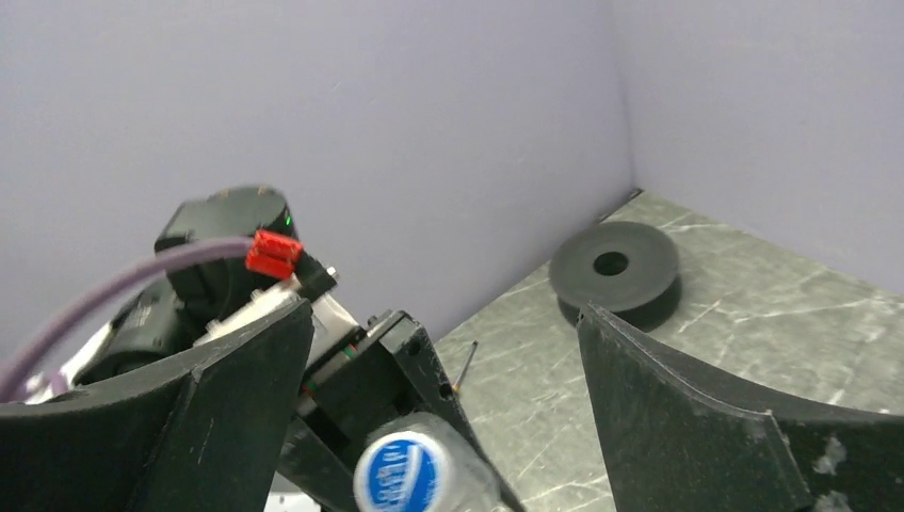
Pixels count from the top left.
What is the distance between the camera and the bottle (inches)? Answer: 5.9
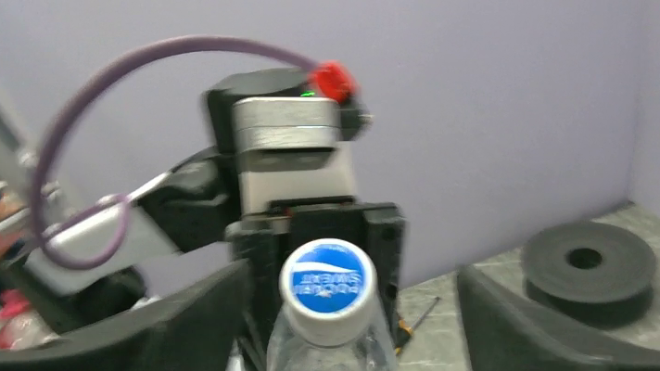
What is the distance between the camera and the bottle at column 330, row 361 (inches)? Answer: 5.8
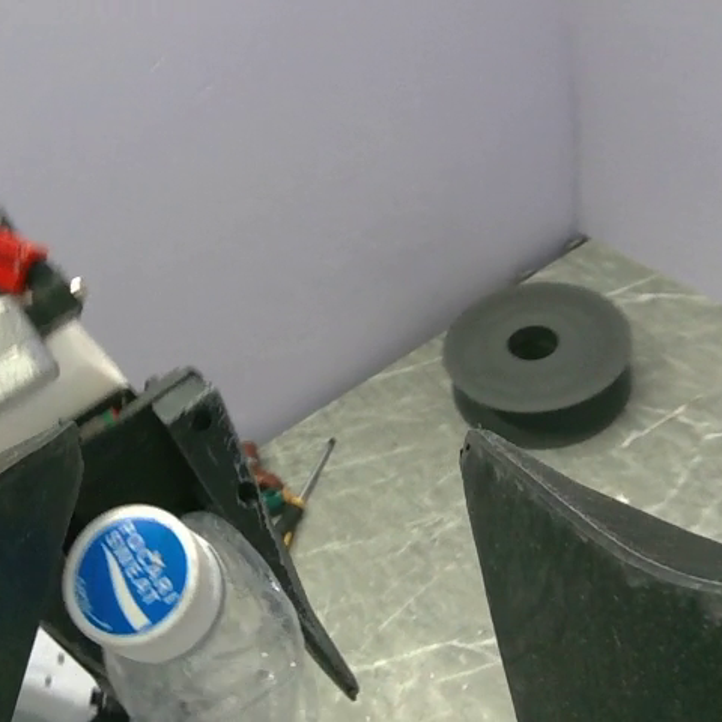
What is the distance between the camera and the bottle (inches)? Answer: 5.3
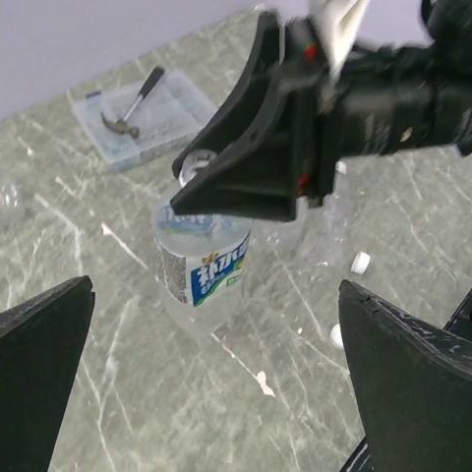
What is the distance between the camera and the bottle at column 203, row 241 (inches)? Answer: 11.9
